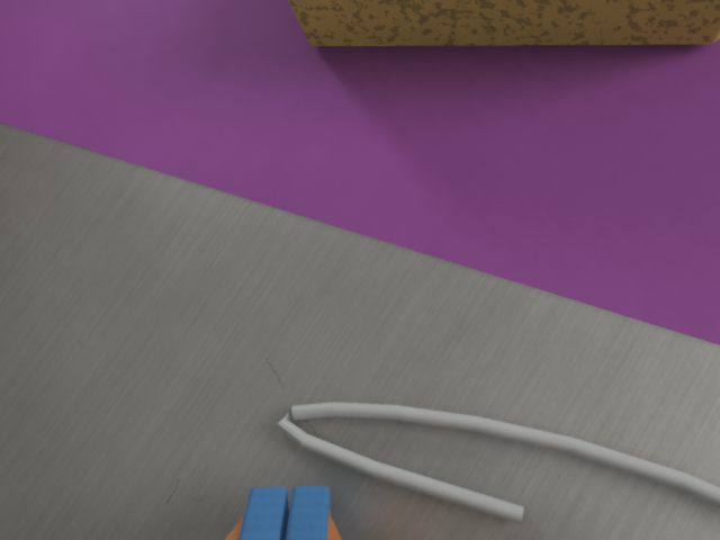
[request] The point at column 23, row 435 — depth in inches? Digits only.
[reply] 5.9
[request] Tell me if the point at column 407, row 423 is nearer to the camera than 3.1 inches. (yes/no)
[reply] no
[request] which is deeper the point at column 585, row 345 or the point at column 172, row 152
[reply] point at column 172, row 152
